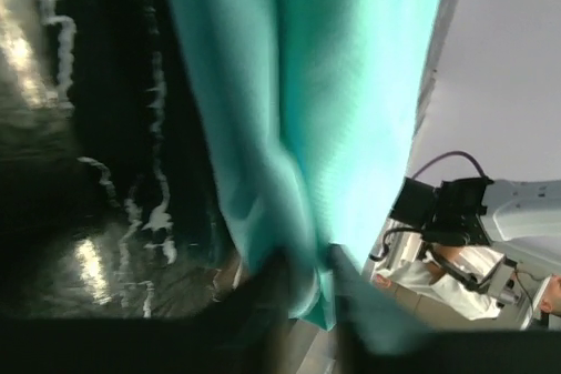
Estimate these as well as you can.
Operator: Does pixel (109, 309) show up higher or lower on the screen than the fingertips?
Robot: lower
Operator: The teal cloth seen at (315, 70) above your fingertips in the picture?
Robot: yes
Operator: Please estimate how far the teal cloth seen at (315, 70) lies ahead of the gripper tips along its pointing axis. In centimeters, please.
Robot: 2.0
